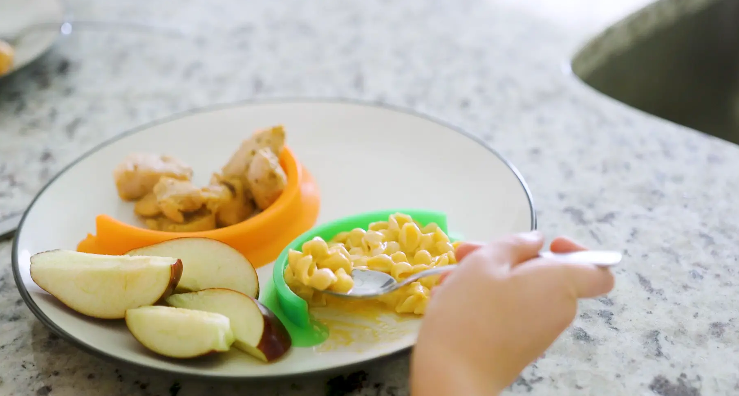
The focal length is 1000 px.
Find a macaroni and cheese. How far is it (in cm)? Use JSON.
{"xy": [375, 255], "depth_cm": 47.6}
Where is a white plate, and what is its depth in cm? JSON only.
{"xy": [345, 186], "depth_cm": 58.5}
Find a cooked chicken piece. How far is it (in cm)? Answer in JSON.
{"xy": [146, 173], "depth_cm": 55.9}
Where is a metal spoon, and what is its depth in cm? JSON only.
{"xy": [388, 283], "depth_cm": 45.3}
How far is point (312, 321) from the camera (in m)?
0.458
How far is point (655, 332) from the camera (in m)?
0.466
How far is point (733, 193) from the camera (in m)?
0.560
